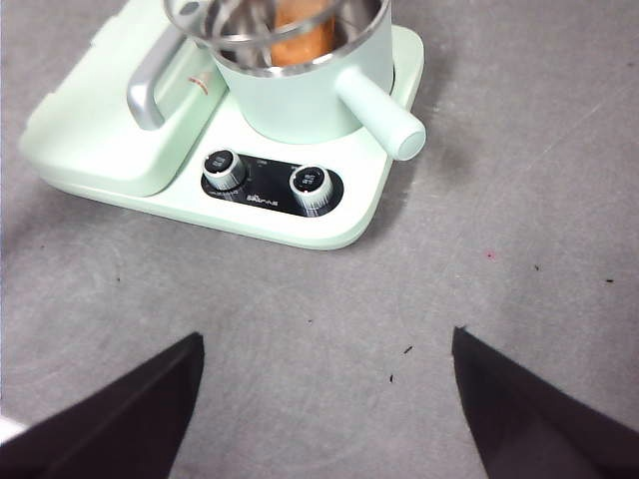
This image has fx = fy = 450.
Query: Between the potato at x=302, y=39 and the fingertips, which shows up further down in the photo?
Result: In the photo, the fingertips appear further down.
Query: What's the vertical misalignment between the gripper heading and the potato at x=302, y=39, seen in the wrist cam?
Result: Shift 9.0 cm up to line up.
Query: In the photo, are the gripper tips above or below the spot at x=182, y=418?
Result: In the photo, the gripper tips are above the spot at x=182, y=418.
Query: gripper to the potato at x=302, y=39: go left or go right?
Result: That's left.
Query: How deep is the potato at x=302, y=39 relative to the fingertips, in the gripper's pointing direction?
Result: Around 29.5 cm to go.
